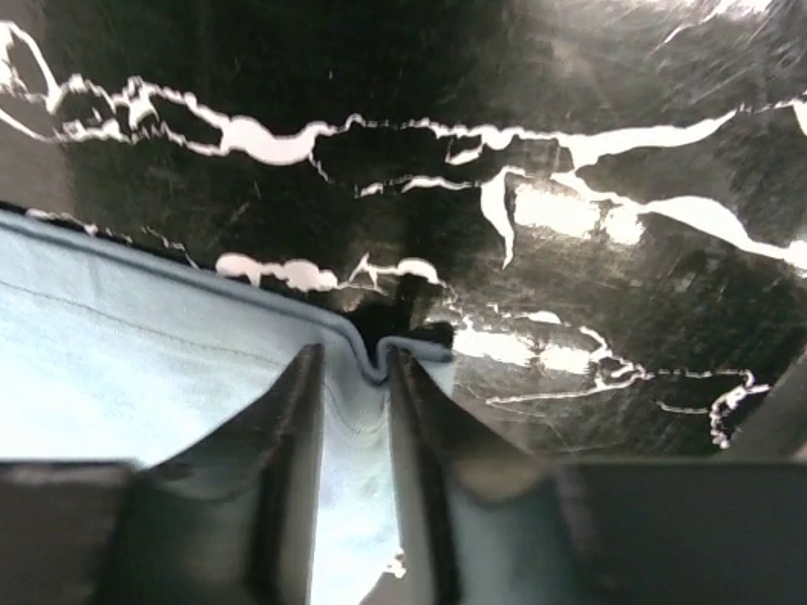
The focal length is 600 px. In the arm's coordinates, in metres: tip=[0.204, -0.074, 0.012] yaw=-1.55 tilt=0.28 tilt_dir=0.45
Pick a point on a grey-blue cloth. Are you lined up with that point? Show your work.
Grey-blue cloth: at (26, 337)
Going straight down, the gripper lands at: (355, 353)
Offset right in the image ≈ -0.088 m
Offset up in the image ≈ -0.001 m
Image right, in the arm's axes = (cos(yaw), sin(yaw)) = (cos(-1.55), sin(-1.55)) = (0.021, -1.000)
Image up, in the arm's axes = (-sin(yaw), cos(yaw)) = (1.000, 0.021)
Move = offset right · image right + offset up · image up = -0.088 · (0.021, -1.000) + (-0.001) · (1.000, 0.021) = (-0.003, 0.088) m
Target = tip + move = (0.204, -0.074) + (-0.003, 0.088) = (0.201, 0.014) m
Length of the move = √((-0.003)² + 0.088²) = 0.088 m
Lined up (within 0.02 m)? 0.088 ≥ 0.02, so no
